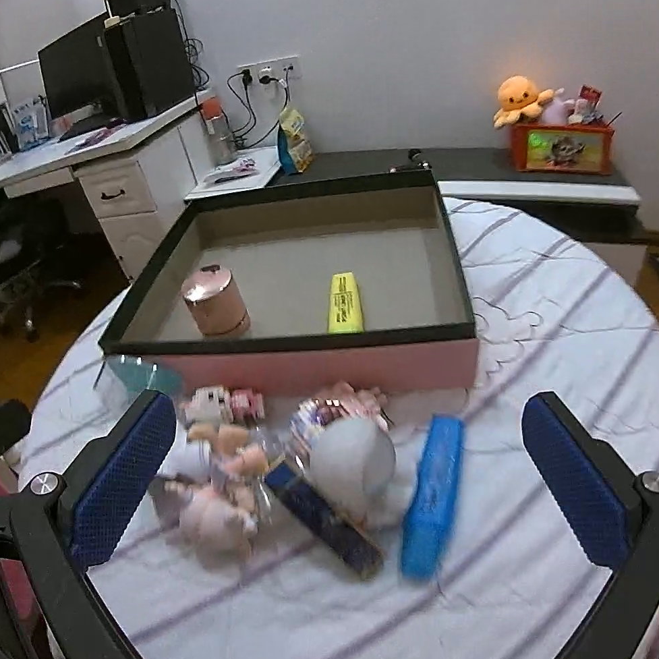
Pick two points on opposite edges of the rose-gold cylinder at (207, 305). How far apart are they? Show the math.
Real span ≈ 4.3 cm
Opposite edges: (190, 313), (239, 293)
Span in pixels = sqrt((239 - 190)^2 + (313 - 293)^2) = 53 px
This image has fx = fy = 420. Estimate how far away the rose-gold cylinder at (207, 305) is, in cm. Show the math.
Depth = focal length * real span / span in pixels = 420 * 4.3 / 53 = 34.1 cm
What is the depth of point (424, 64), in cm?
126.2
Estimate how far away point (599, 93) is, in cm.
111.3
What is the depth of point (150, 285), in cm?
36.4
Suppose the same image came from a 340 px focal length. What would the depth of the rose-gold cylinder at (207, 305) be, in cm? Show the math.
Depth = focal length * real span / span in pixels = 340 * 4.3 / 53 = 27.6 cm
